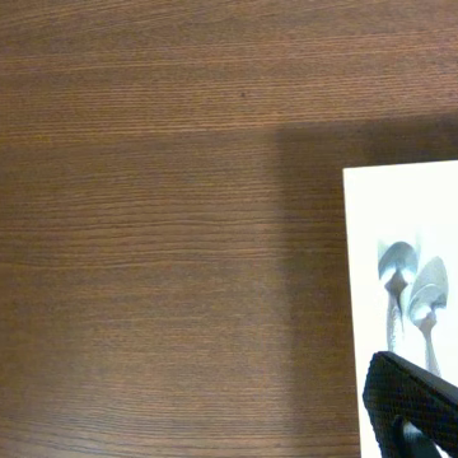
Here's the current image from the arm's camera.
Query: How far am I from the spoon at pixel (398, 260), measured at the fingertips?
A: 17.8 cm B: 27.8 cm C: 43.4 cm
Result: B: 27.8 cm
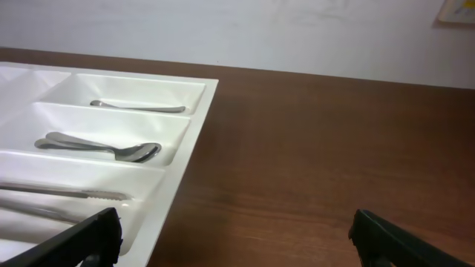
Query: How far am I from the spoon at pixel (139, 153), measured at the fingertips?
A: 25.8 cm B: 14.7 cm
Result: A: 25.8 cm
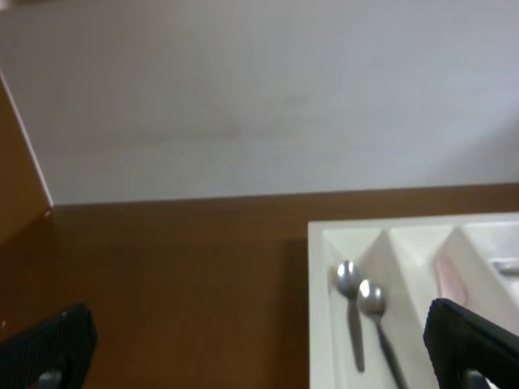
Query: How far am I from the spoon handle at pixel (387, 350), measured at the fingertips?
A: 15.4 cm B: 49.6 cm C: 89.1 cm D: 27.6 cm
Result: D: 27.6 cm
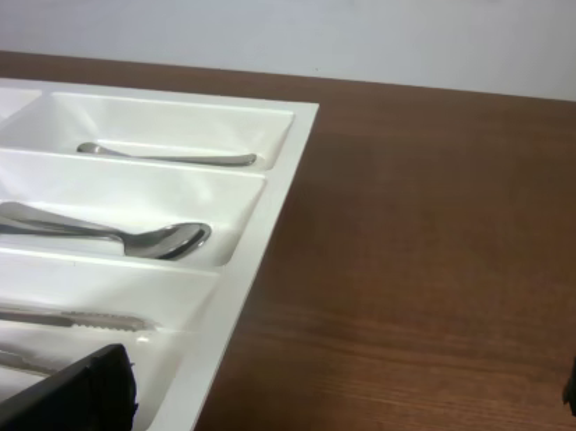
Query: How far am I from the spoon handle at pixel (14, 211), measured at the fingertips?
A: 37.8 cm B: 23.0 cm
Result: A: 37.8 cm
